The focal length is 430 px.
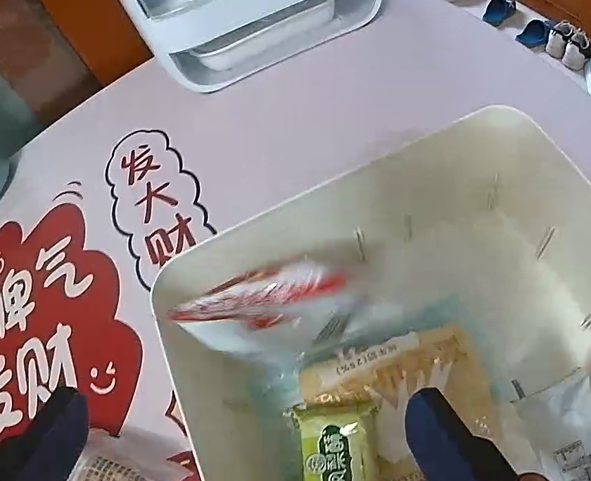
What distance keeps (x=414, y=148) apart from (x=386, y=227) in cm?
6.1

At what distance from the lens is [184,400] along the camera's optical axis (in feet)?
0.617

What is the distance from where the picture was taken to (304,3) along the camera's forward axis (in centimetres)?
39.0

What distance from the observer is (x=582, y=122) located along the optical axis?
31.8 cm

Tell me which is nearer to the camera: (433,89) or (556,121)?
(556,121)

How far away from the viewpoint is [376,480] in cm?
19.2

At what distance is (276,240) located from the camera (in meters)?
0.245

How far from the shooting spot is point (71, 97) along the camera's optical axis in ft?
1.791

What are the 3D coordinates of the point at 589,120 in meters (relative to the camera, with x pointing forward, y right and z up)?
(0.317, 0.271, 0.113)

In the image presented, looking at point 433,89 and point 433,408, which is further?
point 433,89

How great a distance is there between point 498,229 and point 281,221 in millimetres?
160

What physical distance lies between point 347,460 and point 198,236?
21.5 centimetres

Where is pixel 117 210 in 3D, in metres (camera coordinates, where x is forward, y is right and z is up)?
(0.387, -0.168, 0.031)

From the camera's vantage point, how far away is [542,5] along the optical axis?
4.797 ft

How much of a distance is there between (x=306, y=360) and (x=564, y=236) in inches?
7.15

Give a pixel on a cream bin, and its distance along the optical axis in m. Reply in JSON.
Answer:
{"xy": [175, 334], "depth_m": 0.218}

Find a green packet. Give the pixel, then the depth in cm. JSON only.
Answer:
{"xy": [340, 461], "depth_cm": 19.8}

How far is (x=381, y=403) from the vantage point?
221 millimetres

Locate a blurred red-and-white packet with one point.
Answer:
[267, 296]

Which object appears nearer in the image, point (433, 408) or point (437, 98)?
point (433, 408)
